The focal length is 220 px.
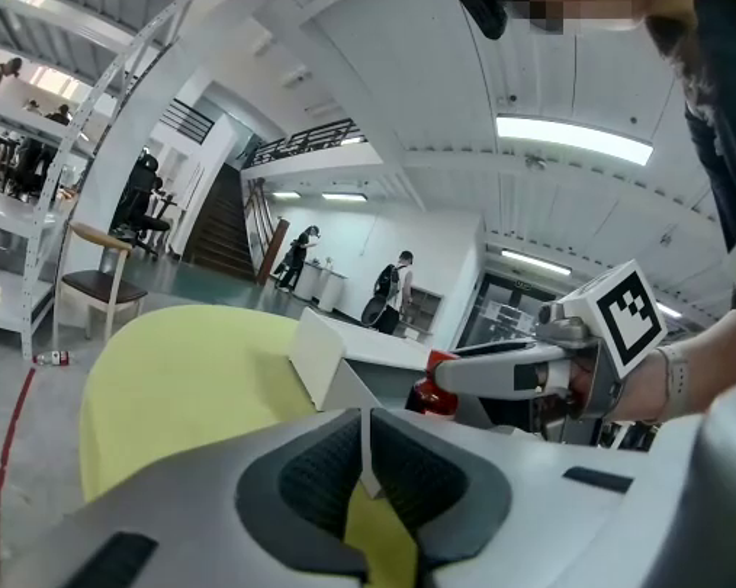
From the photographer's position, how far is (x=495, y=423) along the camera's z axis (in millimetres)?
180

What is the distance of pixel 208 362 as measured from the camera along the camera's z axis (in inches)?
8.25

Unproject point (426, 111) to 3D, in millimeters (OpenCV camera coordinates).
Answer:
(612, -1918, 1893)

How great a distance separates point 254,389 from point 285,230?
3968 millimetres

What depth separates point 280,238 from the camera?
3.700 m

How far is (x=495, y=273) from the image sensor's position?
5.100 meters

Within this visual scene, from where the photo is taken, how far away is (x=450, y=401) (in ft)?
0.522

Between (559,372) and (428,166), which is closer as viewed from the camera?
(559,372)

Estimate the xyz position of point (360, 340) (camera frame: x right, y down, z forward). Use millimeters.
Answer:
(-10, 62, 285)

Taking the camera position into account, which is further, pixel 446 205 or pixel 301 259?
pixel 301 259

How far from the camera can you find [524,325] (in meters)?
4.663

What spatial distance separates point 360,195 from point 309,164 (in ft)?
3.722

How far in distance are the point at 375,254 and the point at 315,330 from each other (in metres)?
3.875

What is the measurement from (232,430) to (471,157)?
2942 millimetres

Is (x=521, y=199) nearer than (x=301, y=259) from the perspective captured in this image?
Yes

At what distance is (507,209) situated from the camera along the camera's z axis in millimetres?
2918

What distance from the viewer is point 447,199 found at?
3.444m

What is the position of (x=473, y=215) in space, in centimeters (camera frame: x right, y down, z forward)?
(174.2, -130.0, 333.1)

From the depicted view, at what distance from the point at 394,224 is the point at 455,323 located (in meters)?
2.259

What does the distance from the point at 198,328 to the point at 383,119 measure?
2892 mm

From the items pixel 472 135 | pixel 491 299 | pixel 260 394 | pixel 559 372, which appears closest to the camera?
pixel 559 372

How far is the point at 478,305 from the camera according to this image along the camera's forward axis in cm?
531.0

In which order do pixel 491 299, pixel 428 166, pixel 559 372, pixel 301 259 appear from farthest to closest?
pixel 491 299 → pixel 301 259 → pixel 428 166 → pixel 559 372
